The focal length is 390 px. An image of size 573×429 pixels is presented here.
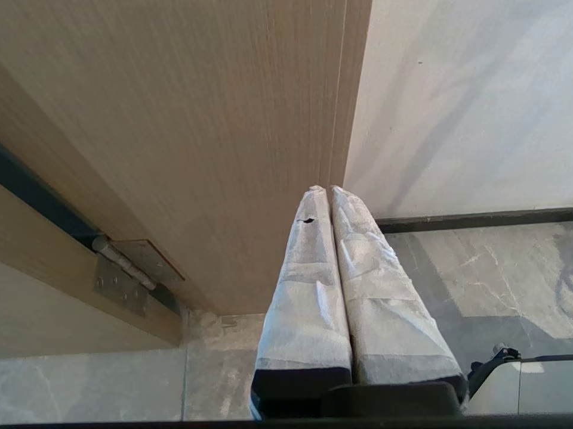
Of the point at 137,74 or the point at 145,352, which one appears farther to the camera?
the point at 145,352

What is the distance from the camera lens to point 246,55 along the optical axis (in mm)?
216

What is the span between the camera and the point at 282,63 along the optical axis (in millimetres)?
222

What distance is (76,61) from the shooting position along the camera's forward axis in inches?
8.64

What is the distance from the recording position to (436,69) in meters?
0.433

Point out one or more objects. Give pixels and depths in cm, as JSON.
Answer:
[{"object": "metal hinge", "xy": [130, 274], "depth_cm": 52.1}]

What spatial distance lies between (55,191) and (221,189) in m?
0.149

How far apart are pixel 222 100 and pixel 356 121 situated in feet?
0.971

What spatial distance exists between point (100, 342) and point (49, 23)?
0.555m

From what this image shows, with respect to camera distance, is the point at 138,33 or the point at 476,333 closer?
the point at 138,33

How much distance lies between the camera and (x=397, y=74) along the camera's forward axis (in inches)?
17.27

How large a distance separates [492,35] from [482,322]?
1.695 feet

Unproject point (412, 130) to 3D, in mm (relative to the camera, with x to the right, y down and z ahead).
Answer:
(172, -114, 530)

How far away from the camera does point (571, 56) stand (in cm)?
42.4

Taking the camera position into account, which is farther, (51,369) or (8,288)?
(51,369)

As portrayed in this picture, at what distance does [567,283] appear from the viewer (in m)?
0.732

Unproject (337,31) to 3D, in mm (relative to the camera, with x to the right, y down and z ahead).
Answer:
(27, -98, 208)

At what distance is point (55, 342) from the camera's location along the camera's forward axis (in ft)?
2.006
